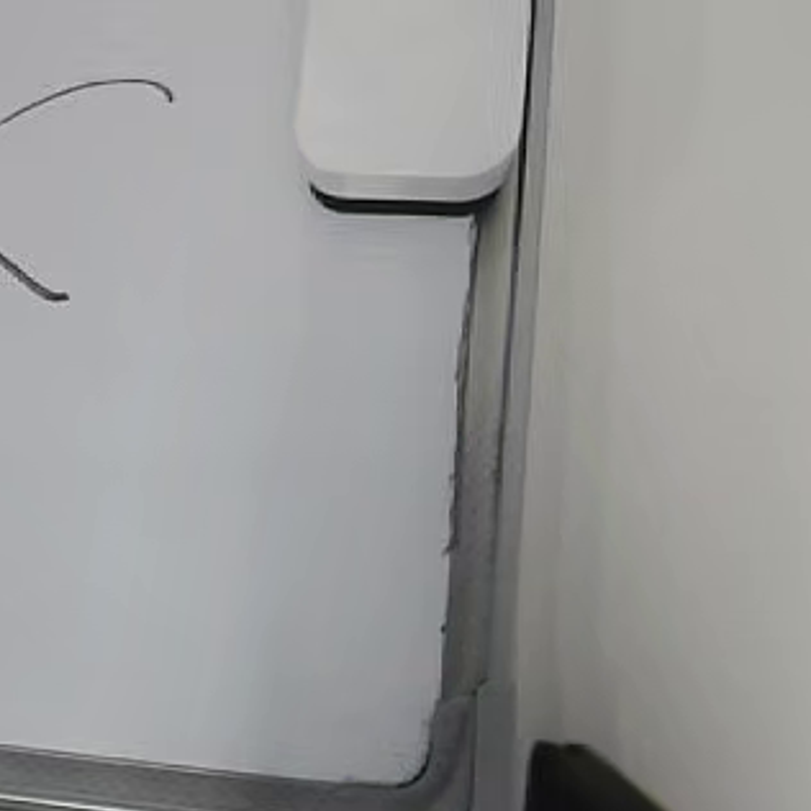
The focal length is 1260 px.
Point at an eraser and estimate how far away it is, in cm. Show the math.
Location: (409, 98)
Edges: (296, 98), (522, 103)
Size in the image = sqrt((522 - 296)^2 + (103 - 98)^2) = 226 px
Physical size ≈ 6.6 cm
Distance = focal length * physical size / size in the image = 1260 * 6.6 / 226 = 36.8 cm
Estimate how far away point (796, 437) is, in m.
0.337
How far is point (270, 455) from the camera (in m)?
0.341
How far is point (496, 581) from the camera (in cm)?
32.3
